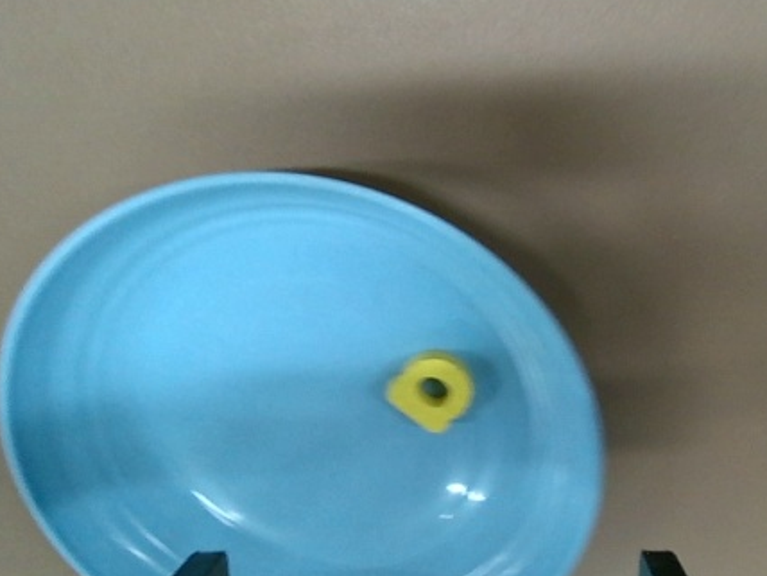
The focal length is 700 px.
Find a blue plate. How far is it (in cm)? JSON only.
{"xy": [206, 345], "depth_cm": 23.1}
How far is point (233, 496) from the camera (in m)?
0.253
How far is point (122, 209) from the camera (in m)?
0.196
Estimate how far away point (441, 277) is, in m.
0.215
